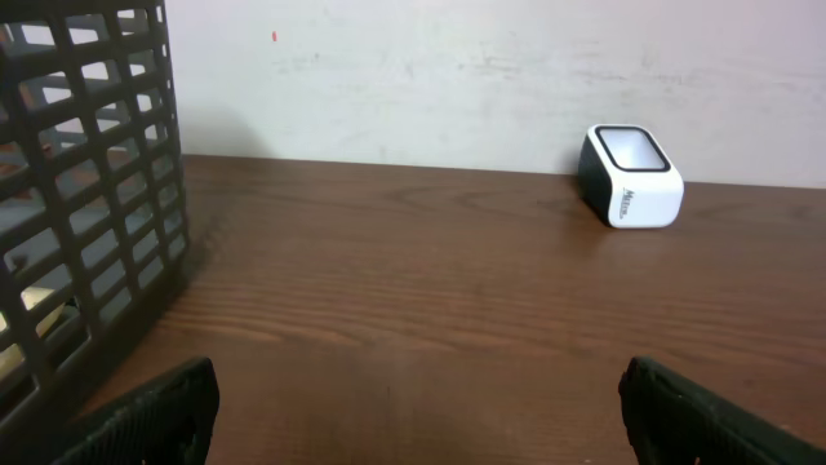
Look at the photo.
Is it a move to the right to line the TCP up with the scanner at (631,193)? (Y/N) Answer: Y.
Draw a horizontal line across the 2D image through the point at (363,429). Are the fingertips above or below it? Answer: Above.
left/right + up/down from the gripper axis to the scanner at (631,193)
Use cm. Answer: Right 23.7 cm, down 9.1 cm.
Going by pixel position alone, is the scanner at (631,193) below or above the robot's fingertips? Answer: Above.
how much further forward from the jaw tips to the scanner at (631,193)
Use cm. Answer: 36.3 cm.
